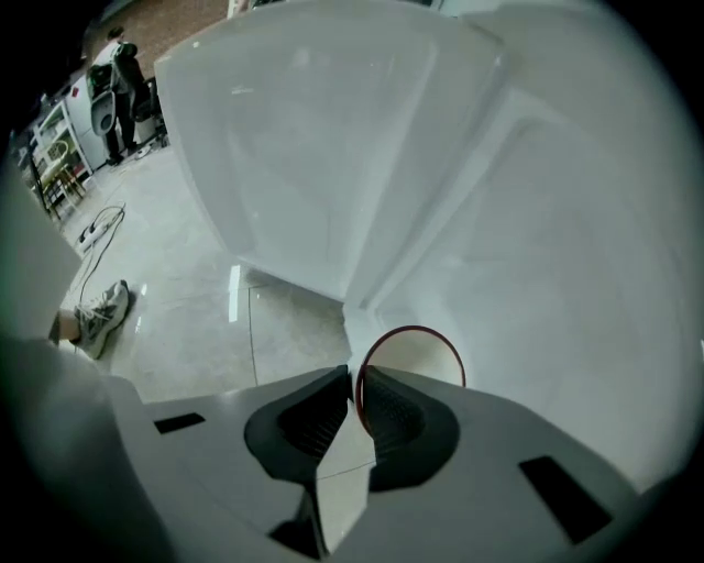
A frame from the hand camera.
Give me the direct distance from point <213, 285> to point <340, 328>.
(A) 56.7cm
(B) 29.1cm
B
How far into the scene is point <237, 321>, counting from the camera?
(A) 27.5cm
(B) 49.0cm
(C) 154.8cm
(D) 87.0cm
A
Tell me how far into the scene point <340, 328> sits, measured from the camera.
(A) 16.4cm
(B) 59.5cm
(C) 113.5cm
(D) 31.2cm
D
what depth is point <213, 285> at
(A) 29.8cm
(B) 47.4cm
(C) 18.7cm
A
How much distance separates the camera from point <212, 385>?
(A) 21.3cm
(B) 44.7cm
A
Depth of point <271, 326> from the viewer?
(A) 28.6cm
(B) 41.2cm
A
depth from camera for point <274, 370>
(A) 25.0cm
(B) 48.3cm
A
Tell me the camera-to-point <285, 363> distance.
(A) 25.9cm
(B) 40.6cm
A
